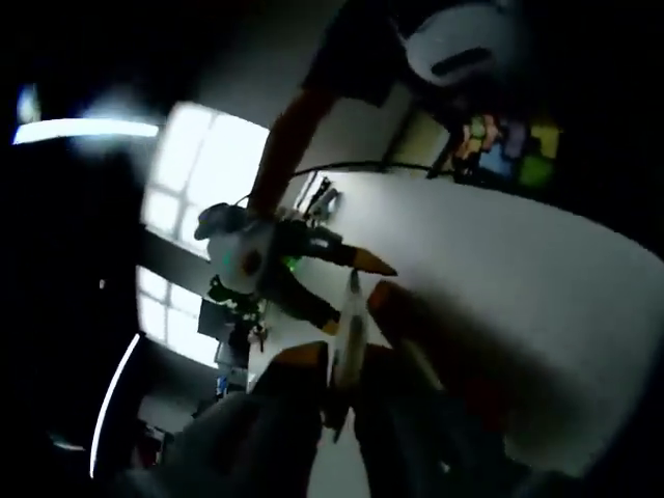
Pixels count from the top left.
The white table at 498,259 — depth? Maybe 0.5 feet.
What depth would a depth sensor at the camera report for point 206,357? Close to 10.0 feet.
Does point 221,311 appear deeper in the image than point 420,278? Yes
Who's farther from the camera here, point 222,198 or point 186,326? Point 186,326 is more distant.
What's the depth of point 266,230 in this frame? It's about 0.7 feet away.
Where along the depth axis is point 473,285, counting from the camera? I'd say 0.6 feet.
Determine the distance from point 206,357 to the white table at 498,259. The distance is about 14.3 feet.
